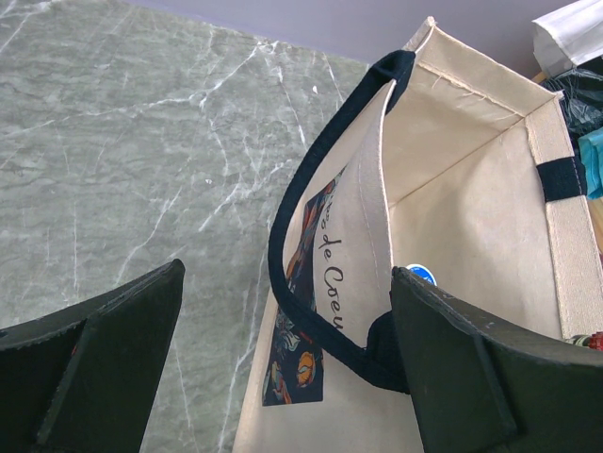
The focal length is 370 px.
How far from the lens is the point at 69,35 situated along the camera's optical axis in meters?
0.447

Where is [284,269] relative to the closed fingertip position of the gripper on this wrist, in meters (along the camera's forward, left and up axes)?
(0.161, 0.008, -0.016)

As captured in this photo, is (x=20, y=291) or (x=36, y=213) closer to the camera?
(x=20, y=291)

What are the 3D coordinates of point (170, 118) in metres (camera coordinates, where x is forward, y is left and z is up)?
(0.459, 0.163, 0.138)

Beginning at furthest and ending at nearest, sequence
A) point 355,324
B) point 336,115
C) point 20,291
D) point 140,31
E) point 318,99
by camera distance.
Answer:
point 318,99, point 140,31, point 20,291, point 336,115, point 355,324

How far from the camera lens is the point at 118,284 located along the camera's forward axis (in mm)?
362

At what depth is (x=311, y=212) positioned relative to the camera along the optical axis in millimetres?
289

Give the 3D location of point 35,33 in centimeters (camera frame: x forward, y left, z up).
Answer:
(43.0, 31.2, 23.0)

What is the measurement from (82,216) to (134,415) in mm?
323

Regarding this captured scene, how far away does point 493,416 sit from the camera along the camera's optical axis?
0.069 m

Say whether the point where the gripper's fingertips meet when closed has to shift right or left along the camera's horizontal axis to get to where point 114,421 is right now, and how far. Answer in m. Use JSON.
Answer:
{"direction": "left", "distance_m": 0.043}

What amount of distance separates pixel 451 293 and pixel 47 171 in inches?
16.62

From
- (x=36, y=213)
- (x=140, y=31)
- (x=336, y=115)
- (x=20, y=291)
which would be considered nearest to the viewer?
(x=336, y=115)

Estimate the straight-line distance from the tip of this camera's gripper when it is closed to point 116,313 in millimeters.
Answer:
68

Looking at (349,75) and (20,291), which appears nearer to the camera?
(20,291)

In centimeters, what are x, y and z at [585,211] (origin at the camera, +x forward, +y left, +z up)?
(27.8, -21.7, 1.3)

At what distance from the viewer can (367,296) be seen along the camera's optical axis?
0.660 ft

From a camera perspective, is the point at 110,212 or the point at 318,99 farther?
the point at 318,99

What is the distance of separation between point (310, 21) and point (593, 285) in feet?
1.732

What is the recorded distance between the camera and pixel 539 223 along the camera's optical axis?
0.300 m

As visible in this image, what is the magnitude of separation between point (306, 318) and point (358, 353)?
0.195 feet

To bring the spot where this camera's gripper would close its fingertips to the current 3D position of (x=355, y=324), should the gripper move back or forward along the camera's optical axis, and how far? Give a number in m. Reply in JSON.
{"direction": "forward", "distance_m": 0.059}

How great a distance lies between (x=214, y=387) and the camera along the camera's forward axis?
36.0cm

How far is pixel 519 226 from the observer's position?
310 mm

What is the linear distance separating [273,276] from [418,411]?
0.628 ft

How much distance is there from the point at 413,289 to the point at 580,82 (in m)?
0.467

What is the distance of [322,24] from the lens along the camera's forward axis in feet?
1.934
